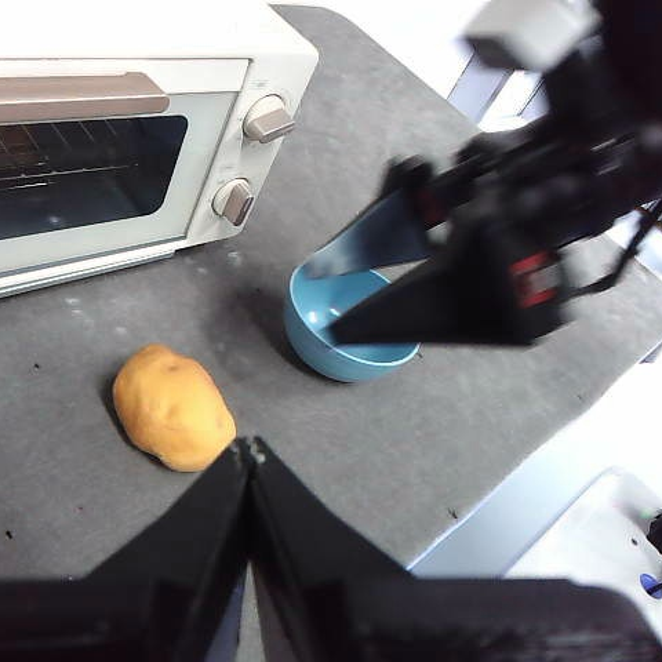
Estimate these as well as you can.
Prompt: If the robot shifts sideways to the camera's left, does it go toward or away from the potato?
Response: Toward

Prompt: Is the potato closer to the image's right edge than to its left edge?
Response: No

